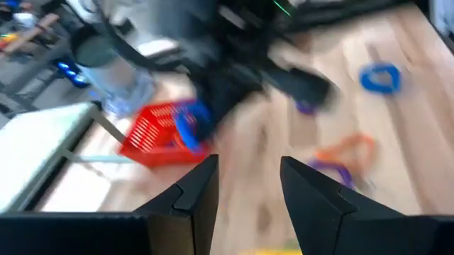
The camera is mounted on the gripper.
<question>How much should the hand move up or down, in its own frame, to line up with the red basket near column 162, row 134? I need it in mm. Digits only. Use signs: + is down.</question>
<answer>110</answer>
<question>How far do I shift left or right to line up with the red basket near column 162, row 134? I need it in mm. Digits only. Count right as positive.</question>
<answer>-143</answer>
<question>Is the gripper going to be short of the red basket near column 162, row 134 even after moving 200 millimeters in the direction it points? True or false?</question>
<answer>true</answer>
